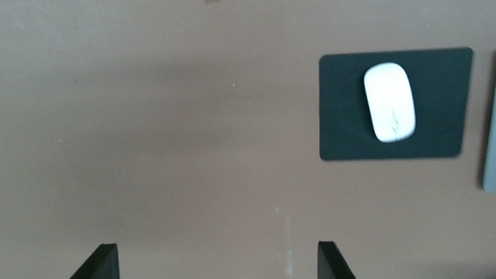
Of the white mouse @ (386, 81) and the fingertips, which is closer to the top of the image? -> The white mouse @ (386, 81) is nearer the top of the image than the fingertips.
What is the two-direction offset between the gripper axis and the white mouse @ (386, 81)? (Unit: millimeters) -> The gripper should go 208 millimeters right and 89 millimeters up.
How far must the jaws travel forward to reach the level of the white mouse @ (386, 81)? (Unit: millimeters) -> 302 millimeters ahead.
